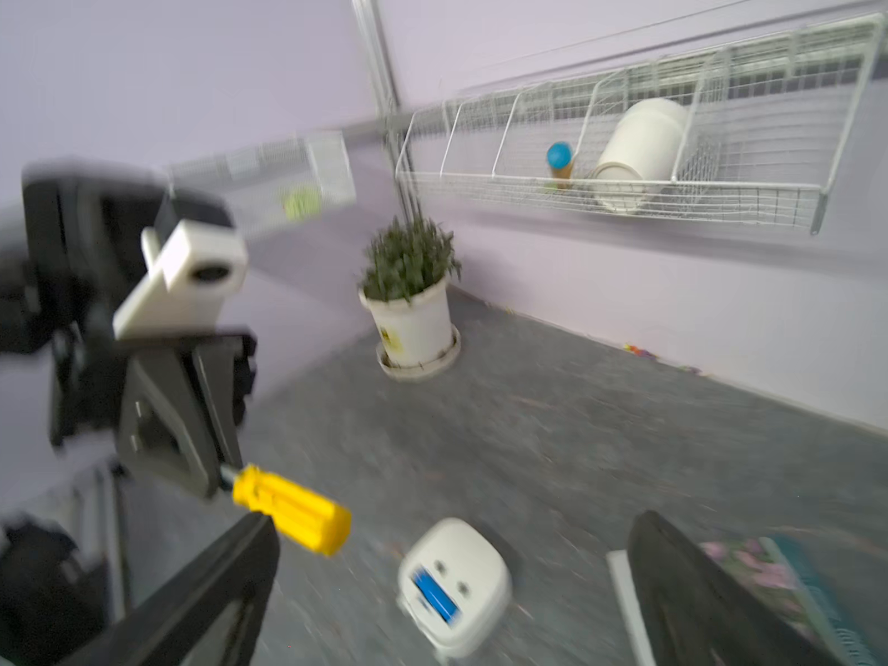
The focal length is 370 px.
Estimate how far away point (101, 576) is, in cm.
48.1
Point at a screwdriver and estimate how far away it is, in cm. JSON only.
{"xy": [311, 519], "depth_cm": 14.1}
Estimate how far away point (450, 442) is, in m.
0.554
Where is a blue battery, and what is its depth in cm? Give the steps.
Pixel: (437, 598)
Endpoints: (415, 573), (454, 617)
Span in the image = √((454 - 415)² + (617 - 573)²) = 59 px
True span ≈ 5.2 cm
Distance = focal length · true span / span in the image = 370 · 5.2 / 59 = 32.6 cm
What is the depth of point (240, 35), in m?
0.633
